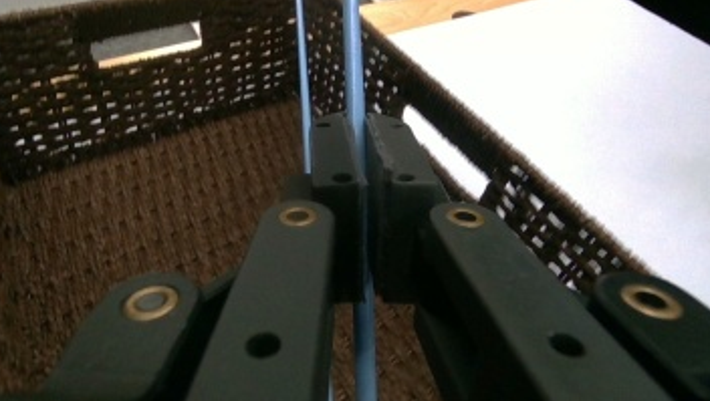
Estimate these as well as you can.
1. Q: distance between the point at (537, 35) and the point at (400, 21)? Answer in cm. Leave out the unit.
17.3
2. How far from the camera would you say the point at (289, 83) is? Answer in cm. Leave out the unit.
40.5
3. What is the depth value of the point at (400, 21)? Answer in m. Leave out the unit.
0.573
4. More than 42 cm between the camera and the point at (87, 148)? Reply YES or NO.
NO.
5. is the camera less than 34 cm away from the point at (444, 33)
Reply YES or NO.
NO.
